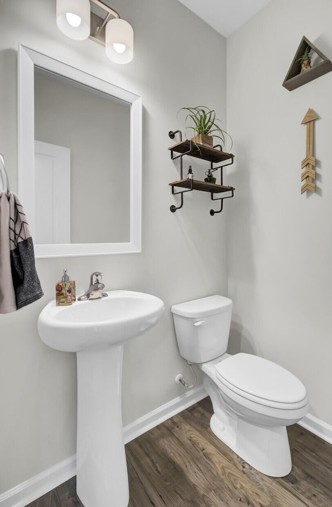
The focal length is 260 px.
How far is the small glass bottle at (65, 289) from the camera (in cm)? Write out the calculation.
Endpoints: (65, 269), (65, 305)
Physical size ≈ 15.9 cm
Size in pixels = 305 - 269 = 36 px
Depth = focal length × physical size / size in pixels = 260 × 15.9 / 36 = 114.8 cm
